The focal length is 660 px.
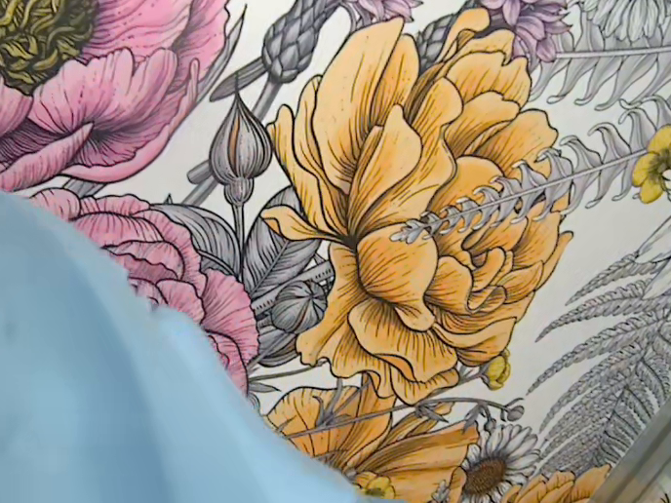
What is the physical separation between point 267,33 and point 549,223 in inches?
12.98

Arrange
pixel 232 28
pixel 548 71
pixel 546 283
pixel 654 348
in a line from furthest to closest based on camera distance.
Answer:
pixel 654 348
pixel 546 283
pixel 548 71
pixel 232 28

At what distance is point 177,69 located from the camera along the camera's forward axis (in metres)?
0.42

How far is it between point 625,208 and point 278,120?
0.37 metres

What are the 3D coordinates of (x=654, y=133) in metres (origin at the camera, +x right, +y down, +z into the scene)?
(0.270, -0.099, 0.644)

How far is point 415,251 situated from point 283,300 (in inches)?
4.83

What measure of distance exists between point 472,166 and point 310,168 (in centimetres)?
14.7

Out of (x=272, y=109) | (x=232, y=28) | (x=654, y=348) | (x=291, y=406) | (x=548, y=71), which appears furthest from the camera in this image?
(x=654, y=348)

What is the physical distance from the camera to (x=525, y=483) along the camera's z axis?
834 mm

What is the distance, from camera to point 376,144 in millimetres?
520

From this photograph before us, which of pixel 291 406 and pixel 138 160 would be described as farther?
pixel 291 406

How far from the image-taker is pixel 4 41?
36.1 centimetres

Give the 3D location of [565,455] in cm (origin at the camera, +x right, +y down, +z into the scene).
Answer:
(25.3, 21.9, 84.1)

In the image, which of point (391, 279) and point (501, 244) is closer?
point (391, 279)

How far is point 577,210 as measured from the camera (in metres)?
0.65

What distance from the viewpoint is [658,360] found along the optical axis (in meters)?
0.82

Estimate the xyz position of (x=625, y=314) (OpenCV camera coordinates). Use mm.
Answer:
(286, 58, 753)

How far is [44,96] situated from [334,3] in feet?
0.67

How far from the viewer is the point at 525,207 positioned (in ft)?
2.03

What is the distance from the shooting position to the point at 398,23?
1.576 ft

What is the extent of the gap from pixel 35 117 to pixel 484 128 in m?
0.35

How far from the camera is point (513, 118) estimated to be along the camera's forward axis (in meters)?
0.57
